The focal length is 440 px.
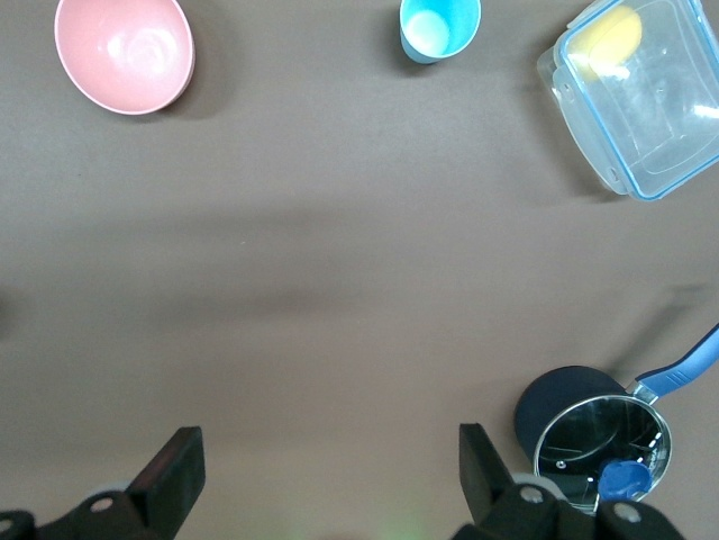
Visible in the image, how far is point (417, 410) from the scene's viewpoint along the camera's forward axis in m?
0.60

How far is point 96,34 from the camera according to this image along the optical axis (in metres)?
0.45

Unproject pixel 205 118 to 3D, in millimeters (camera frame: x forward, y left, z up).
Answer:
(497, 181, 176)

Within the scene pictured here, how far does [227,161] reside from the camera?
20.08 inches

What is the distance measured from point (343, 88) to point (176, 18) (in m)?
0.18

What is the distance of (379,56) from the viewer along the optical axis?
483 millimetres

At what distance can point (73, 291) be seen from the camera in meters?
0.55

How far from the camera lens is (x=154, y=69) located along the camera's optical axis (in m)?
0.47

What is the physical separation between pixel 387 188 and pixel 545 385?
1.093 feet

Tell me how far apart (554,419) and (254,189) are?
1.483 feet

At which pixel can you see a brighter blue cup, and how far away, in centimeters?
(440, 28), 47.2 centimeters

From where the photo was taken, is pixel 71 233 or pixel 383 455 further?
pixel 383 455

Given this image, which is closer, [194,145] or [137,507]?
[137,507]

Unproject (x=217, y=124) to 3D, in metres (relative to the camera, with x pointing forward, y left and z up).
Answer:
(0.499, 0.167, 0.170)

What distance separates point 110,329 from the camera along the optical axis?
1.847ft

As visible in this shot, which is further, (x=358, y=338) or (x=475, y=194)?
(x=358, y=338)

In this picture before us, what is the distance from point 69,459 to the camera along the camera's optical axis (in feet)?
2.01

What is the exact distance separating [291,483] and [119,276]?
37.5 cm
